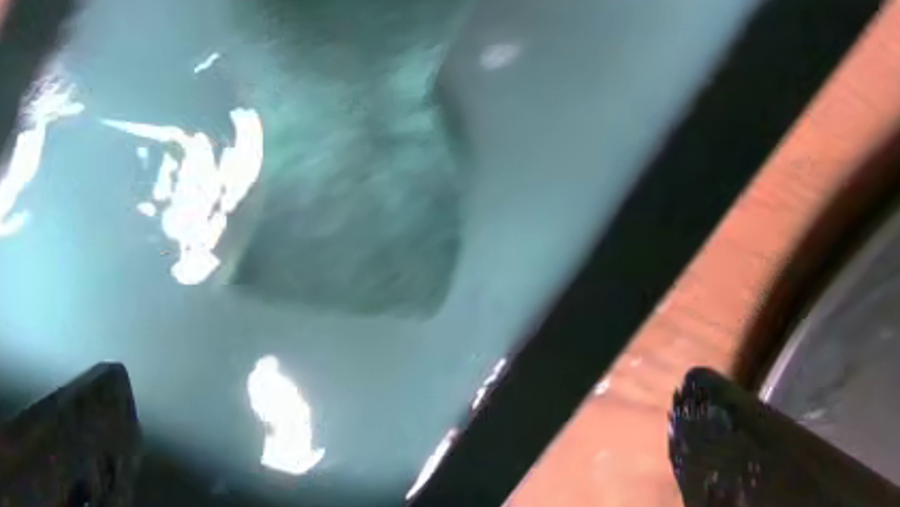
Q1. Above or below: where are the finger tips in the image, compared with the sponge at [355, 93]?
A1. Below

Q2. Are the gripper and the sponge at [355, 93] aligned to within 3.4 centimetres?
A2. Yes

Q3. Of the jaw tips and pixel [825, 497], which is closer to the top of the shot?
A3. The jaw tips

